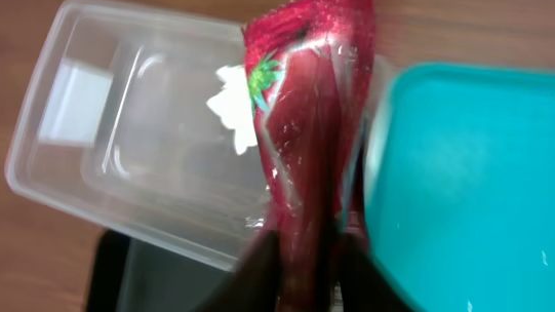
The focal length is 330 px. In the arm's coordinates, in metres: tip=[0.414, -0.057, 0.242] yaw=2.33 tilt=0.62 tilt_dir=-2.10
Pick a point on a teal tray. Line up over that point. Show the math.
Teal tray: at (502, 173)
Going straight down, the gripper lands at: (307, 246)
Error right in the image ≈ 0.135 m
Error up in the image ≈ 0.022 m
Image right, in the arm's axes = (cos(yaw), sin(yaw)) = (cos(2.33), sin(2.33)) = (-0.688, 0.725)
Image up, in the arm's axes = (-sin(yaw), cos(yaw)) = (-0.725, -0.688)
Move = error right · image right + error up · image up = 0.135 · (-0.688, 0.725) + 0.022 · (-0.725, -0.688) = (-0.109, 0.083) m
New position = tip + move = (0.414, -0.057) + (-0.109, 0.083) = (0.305, 0.026) m
Distance to move = √((-0.109)² + 0.083²) = 0.137 m
Lined up before moving (within 0.02 m)? 0.137 ≥ 0.02, so no
